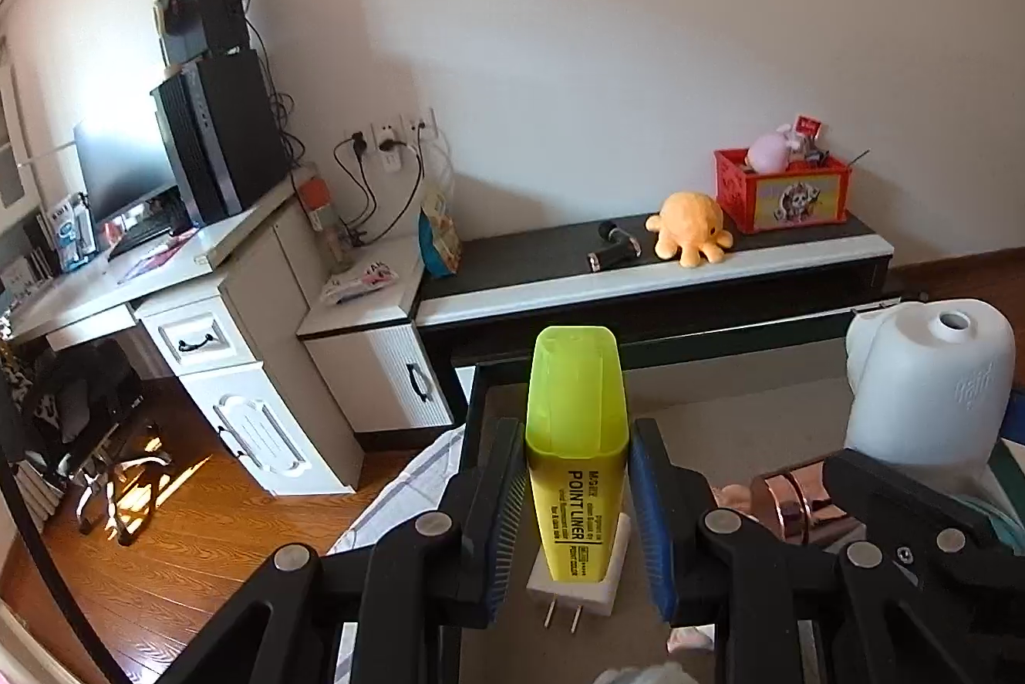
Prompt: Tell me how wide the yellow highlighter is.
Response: About 23 mm, judging by the image.

